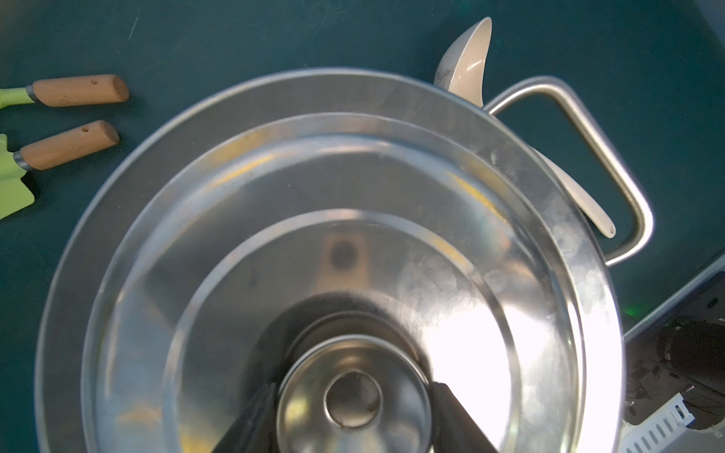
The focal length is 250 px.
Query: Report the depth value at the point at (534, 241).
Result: 4.5 inches
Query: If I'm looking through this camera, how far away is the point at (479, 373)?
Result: 4.1 inches
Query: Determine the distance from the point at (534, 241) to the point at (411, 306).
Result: 2.5 inches
